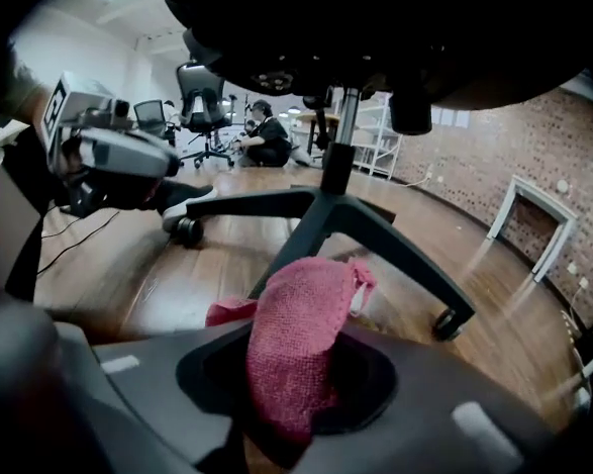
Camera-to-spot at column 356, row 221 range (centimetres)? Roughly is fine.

26

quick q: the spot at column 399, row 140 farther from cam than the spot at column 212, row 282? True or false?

True.

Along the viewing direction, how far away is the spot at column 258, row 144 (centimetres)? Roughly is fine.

145

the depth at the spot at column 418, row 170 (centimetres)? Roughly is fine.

235

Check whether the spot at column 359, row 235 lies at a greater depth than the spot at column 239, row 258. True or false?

False.

